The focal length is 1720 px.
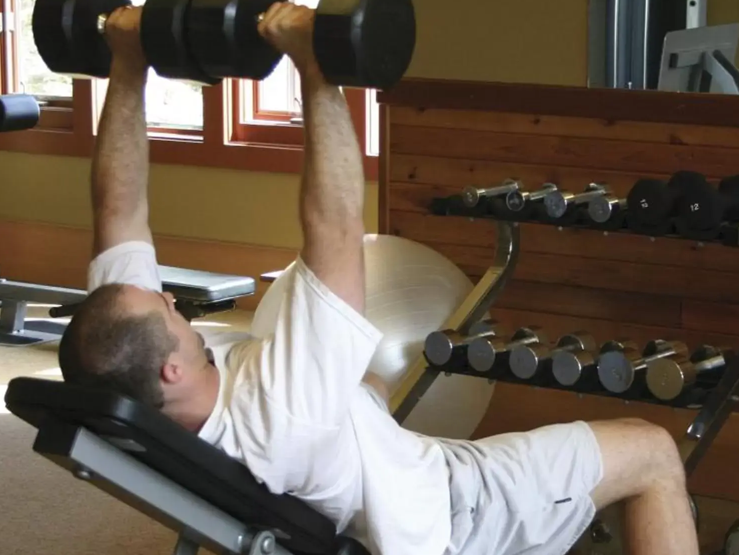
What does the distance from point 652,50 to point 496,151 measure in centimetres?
46

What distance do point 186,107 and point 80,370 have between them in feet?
14.0

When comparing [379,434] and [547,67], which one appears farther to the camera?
[547,67]

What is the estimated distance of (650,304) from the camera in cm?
409

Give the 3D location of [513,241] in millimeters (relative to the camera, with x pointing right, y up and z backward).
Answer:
(334, 83, -4003)

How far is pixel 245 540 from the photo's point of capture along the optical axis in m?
2.38

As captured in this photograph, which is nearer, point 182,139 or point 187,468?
point 187,468

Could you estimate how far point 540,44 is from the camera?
433 centimetres

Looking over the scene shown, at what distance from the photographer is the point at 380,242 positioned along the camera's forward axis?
402cm

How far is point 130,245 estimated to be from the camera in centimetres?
250

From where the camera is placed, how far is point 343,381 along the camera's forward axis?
2253mm

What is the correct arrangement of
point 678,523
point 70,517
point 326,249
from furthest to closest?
point 70,517
point 678,523
point 326,249

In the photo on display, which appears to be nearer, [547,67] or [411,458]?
[411,458]

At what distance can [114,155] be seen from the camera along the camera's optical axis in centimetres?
255

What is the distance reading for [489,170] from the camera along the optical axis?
4333mm

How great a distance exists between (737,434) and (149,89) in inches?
131

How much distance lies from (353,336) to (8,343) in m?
3.71

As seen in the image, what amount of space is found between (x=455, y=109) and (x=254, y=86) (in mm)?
2100

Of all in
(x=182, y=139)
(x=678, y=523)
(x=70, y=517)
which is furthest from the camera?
(x=182, y=139)

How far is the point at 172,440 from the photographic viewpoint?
2.20 metres

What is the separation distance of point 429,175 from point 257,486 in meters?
2.22

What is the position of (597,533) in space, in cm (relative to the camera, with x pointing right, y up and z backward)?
(47, -53, -355)

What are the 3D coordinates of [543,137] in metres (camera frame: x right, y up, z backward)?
(0.43, 0.34, -4.23)
